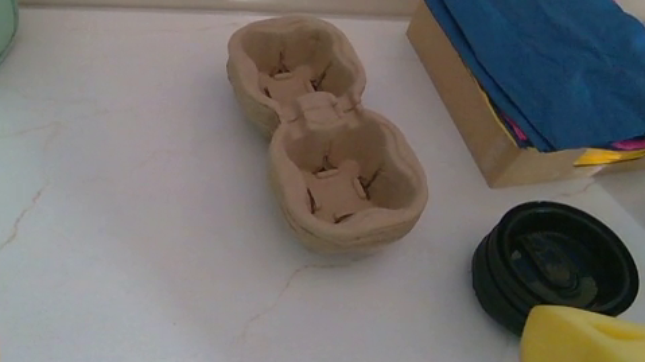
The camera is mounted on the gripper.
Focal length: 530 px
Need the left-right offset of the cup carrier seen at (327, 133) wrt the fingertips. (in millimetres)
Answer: 57 mm right
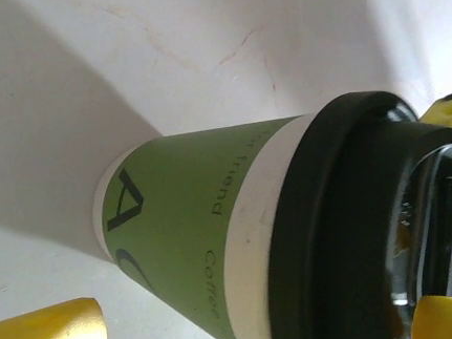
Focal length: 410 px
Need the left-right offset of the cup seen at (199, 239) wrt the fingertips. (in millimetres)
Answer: 15 mm left
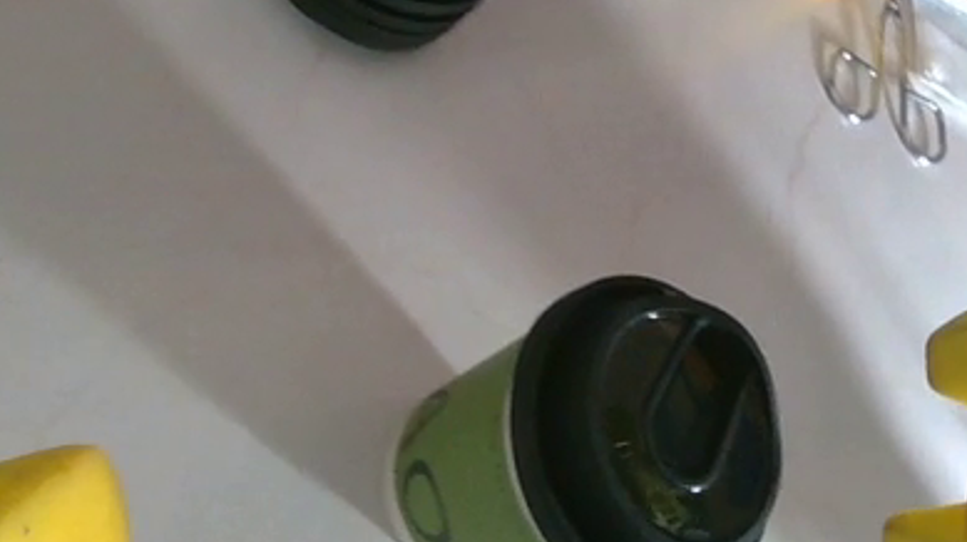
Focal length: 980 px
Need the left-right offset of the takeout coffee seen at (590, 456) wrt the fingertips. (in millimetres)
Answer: 13 mm right
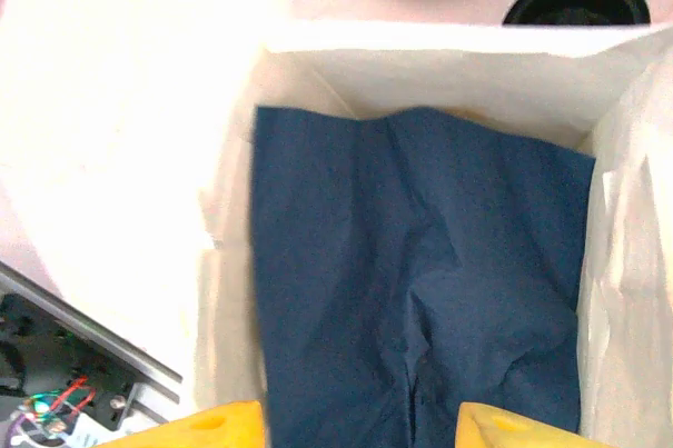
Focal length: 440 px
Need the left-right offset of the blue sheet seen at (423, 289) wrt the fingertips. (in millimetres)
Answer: 27 mm right
